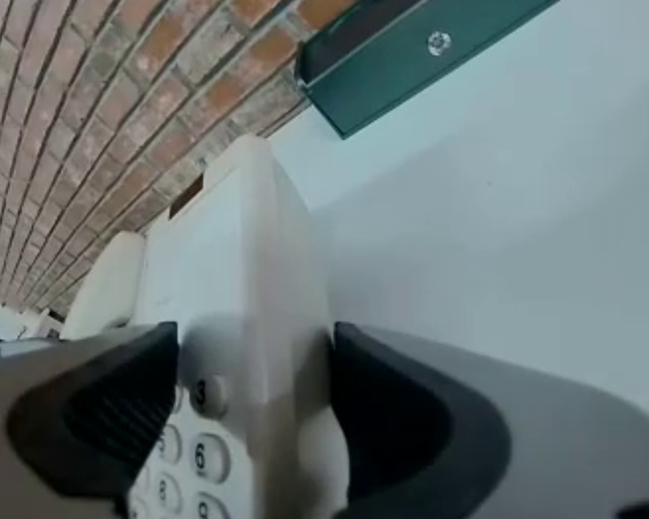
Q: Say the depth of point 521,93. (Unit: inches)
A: 7.4 inches.
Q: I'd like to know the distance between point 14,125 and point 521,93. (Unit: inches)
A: 32.9 inches.
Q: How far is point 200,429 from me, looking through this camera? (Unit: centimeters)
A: 9.0 centimeters.
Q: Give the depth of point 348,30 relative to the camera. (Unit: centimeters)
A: 25.1 centimeters.
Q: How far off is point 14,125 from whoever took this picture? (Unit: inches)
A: 14.6 inches.
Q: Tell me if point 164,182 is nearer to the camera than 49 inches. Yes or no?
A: Yes.
